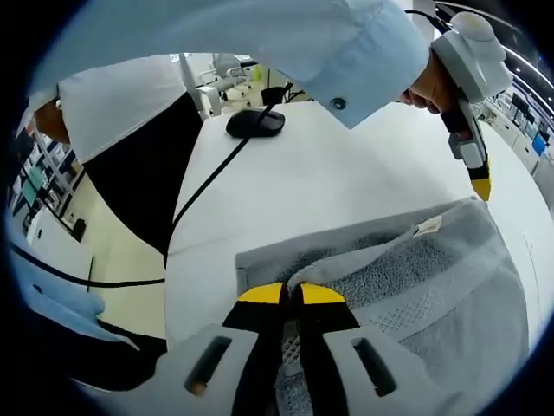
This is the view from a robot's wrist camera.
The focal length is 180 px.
### please estimate depth for pixel column 425, row 235
(Unit: centimeters) Return JSON.
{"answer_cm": 13.7}

### How far into the scene is pixel column 232, row 122, counting from the camera? (Unit: centimeters) Return JSON.
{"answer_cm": 27.3}

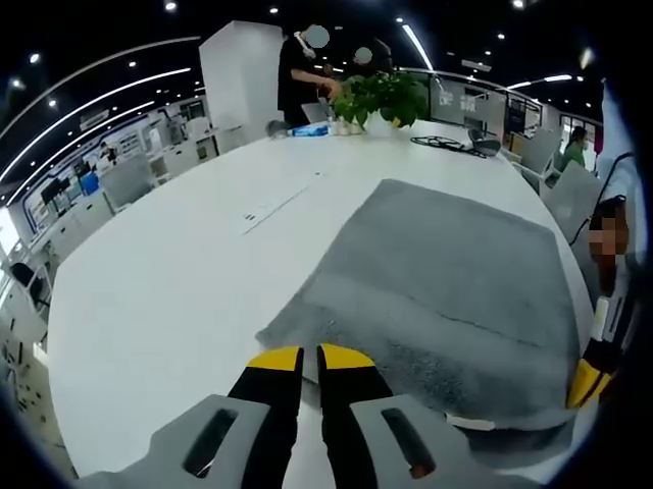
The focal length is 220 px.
### please estimate depth for pixel column 321, row 101
(Unit: centimeters) Return JSON.
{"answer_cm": 142.0}

### How far into the scene is pixel column 421, row 264, counting from the camera? (Unit: centimeters) Return JSON.
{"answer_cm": 21.1}

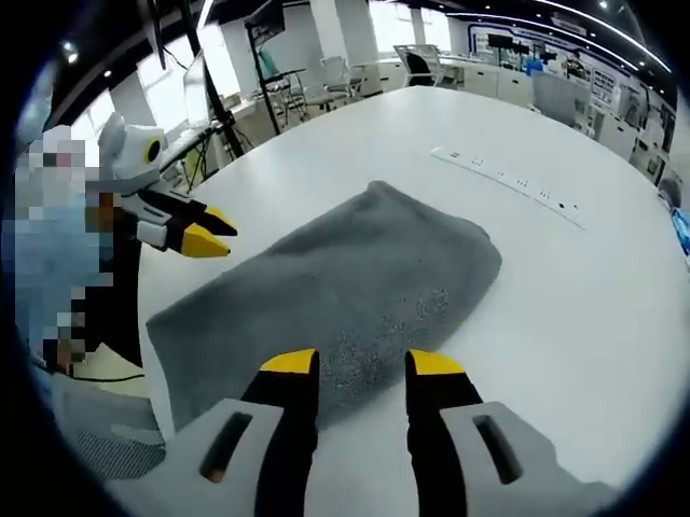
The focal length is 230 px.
### please estimate depth for pixel column 510, row 325
(Unit: centimeters) Return JSON.
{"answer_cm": 15.6}

### How far into the scene is pixel column 418, row 88, counting from the camera? (Unit: centimeters) Return JSON.
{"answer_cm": 74.9}

